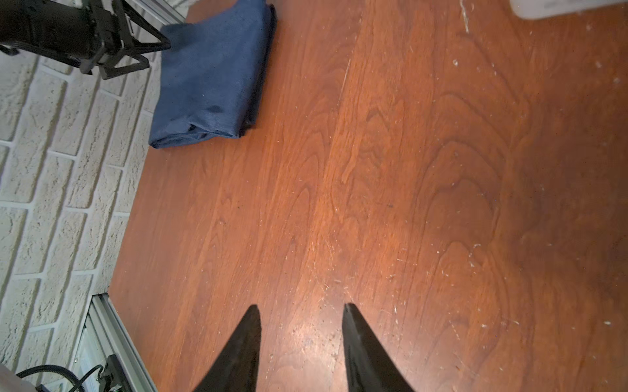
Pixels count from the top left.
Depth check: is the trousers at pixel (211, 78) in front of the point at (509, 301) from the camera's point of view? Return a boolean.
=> False
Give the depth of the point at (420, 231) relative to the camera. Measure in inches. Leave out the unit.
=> 7.0
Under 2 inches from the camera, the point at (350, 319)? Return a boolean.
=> False
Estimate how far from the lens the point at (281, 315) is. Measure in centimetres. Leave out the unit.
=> 23.9
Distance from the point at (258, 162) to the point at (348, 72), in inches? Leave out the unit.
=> 6.2
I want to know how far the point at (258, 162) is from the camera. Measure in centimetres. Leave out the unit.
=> 30.9
